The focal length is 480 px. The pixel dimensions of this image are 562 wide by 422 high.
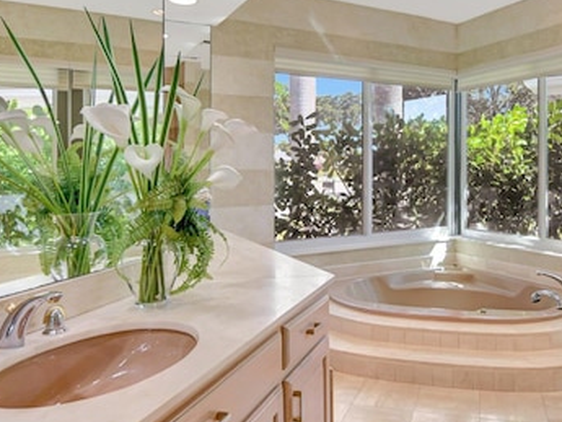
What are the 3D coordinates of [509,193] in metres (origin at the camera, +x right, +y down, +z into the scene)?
(2.01, -0.15, 3.96)

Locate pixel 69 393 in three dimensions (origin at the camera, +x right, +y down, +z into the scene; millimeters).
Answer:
(-507, 444, 1351)

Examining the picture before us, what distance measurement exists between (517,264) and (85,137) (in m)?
3.39

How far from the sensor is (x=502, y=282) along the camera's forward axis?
371 centimetres

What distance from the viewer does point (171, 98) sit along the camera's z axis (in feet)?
5.78

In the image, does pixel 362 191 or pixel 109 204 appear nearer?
pixel 109 204

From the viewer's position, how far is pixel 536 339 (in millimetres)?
2746

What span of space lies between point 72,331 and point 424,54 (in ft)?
12.2

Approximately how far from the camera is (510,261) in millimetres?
3786

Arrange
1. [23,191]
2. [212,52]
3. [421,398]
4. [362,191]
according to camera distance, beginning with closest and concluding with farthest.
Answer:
1. [23,191]
2. [421,398]
3. [212,52]
4. [362,191]

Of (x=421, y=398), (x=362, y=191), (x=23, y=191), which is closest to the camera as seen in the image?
(x=23, y=191)

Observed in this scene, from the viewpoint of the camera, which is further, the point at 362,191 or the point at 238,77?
the point at 362,191

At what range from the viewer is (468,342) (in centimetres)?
285

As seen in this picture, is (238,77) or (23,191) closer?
(23,191)

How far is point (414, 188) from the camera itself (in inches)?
171

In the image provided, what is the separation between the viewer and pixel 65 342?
136 centimetres

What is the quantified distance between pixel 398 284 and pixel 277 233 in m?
1.09

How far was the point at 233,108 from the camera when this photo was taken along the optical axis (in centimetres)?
351

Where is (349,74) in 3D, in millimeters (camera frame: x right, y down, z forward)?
(582, -1156, 3918)

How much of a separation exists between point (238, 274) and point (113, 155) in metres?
0.68

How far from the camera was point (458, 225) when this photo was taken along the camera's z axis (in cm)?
443

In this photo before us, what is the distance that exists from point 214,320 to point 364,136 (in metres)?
2.96

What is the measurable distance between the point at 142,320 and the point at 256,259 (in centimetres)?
89
